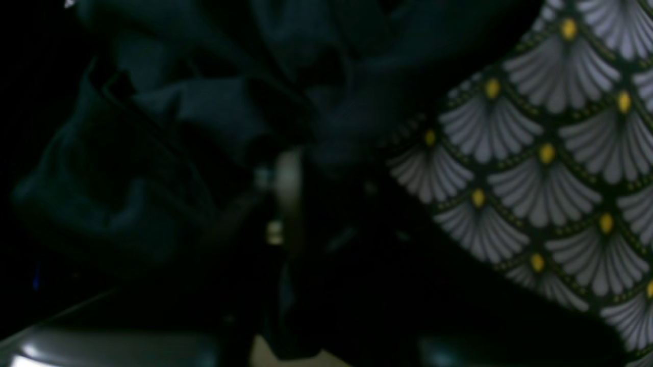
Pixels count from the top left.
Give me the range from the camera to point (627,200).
approx. 9 cm

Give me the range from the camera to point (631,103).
approx. 9 cm

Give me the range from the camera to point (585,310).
approx. 10 cm

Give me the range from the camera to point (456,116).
approx. 10 cm

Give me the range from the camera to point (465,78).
approx. 10 cm

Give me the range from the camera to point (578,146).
approx. 9 cm

